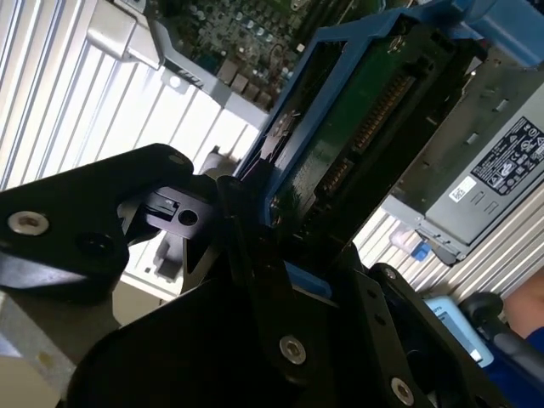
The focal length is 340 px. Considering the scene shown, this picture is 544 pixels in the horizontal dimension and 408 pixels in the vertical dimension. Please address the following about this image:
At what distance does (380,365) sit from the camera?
0.07 m

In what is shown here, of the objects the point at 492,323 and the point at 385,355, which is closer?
the point at 385,355

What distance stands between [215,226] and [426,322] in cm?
7.2

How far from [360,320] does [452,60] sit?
0.250 ft

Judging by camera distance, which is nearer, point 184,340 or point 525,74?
point 184,340

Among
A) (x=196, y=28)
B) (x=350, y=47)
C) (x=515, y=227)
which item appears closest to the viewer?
(x=350, y=47)

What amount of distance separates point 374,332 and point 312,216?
4.1cm

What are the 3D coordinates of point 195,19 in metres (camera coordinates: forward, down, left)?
(0.393, -0.214, 0.088)

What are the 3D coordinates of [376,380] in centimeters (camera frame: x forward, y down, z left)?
(7.1, 3.8, -2.3)

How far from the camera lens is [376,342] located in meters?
0.08

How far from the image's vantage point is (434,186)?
1.134 ft

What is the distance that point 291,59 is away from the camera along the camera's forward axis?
409 millimetres

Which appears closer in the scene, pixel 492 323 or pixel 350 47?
pixel 350 47

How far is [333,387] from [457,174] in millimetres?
309

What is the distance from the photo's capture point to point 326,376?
75 mm

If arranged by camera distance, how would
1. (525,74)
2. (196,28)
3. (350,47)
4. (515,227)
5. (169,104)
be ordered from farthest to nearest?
(515,227) → (169,104) → (196,28) → (525,74) → (350,47)

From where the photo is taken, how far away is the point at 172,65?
0.945ft

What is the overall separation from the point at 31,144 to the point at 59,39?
15.4 cm

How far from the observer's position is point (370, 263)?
1.835 feet

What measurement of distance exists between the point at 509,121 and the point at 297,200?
0.29m

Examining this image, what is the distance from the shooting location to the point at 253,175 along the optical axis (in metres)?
0.14

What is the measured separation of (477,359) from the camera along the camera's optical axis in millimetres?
635

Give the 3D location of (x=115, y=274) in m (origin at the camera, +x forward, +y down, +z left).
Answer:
(0.067, 0.015, 0.031)
